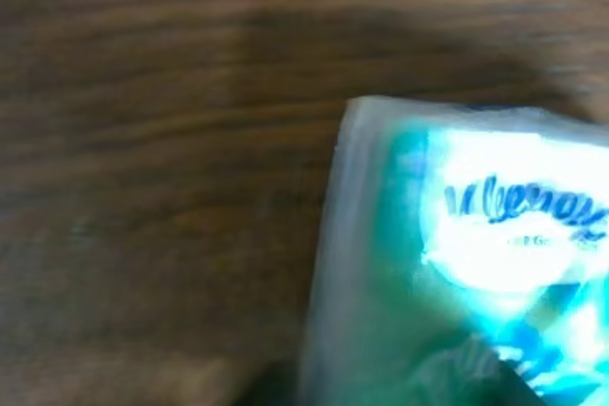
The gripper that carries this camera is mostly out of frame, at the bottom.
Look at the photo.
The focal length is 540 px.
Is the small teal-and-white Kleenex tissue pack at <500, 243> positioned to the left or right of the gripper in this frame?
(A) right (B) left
A
